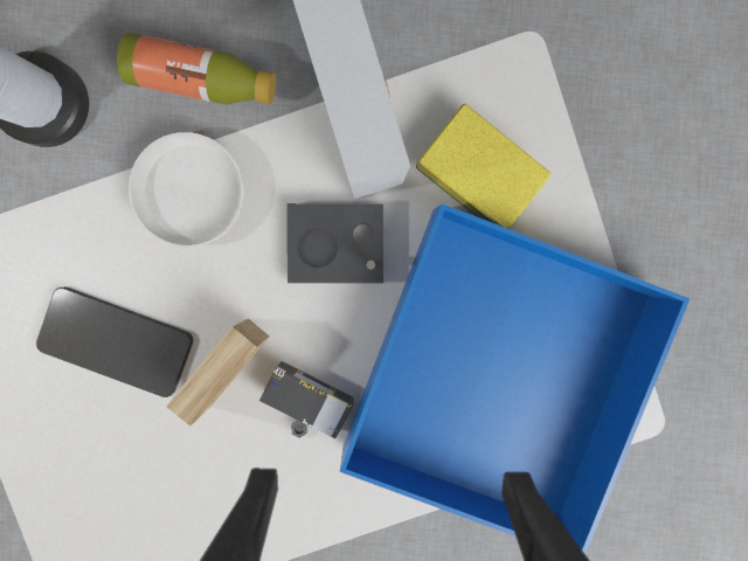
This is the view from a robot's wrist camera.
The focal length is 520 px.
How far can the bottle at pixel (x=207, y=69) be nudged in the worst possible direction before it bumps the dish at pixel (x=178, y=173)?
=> around 3 centimeters
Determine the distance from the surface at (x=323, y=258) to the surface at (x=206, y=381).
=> around 16 centimeters
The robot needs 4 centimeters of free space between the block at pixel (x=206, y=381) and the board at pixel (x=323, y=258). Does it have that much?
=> yes
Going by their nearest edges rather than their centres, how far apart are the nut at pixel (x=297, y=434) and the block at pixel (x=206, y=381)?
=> around 8 centimeters
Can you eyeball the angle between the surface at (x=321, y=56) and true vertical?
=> around 90°
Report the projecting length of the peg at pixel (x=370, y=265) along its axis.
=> around 5 centimeters
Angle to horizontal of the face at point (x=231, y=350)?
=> around 0°
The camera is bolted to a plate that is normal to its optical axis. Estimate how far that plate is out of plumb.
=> around 87°
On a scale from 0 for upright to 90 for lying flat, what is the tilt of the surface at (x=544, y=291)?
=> around 90°
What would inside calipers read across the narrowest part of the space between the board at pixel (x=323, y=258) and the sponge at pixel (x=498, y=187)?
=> around 5 centimeters
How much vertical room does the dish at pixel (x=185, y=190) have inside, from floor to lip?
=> around 2 centimeters
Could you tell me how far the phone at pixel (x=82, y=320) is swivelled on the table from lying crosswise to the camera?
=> around 21°
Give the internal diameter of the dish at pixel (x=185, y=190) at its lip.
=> around 11 centimeters
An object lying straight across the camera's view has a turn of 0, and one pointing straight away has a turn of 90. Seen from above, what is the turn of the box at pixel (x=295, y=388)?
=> around 27°
